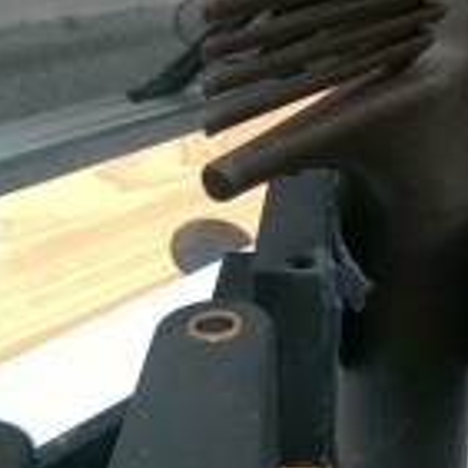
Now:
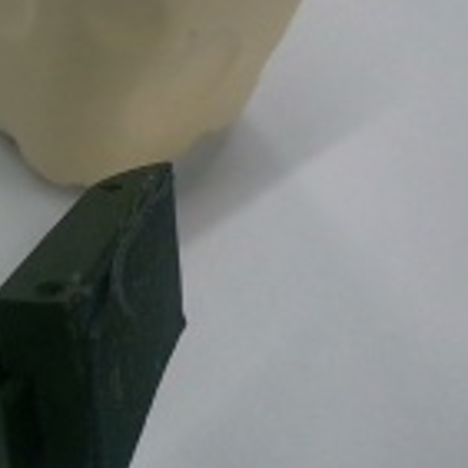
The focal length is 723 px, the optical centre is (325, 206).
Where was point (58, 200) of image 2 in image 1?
out of view
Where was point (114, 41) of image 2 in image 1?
out of view
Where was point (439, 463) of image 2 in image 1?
out of view
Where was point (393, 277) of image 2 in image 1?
out of view
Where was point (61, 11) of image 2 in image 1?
out of view
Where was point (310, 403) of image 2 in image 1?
out of view
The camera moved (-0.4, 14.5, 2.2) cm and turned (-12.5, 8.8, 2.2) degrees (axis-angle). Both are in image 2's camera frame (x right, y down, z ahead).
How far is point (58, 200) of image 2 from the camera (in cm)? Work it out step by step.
Match in image 1: out of view, so can't triangulate
Estimated depth ≈ 21.1 cm
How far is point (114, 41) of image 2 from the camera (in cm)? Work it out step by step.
Match in image 1: out of view, so can't triangulate
Estimated depth ≈ 15.9 cm
